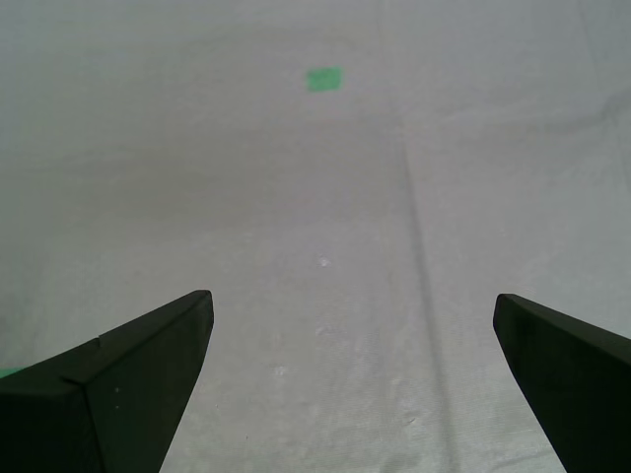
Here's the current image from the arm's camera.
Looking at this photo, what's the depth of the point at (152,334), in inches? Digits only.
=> 3.0
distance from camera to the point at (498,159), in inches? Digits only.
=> 11.6
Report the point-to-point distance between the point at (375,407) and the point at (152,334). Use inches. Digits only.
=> 8.5
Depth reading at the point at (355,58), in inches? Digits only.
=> 12.1
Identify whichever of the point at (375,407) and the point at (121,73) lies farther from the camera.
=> point at (121,73)
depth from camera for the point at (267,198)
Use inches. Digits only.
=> 11.2
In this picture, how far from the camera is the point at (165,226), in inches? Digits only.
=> 10.9
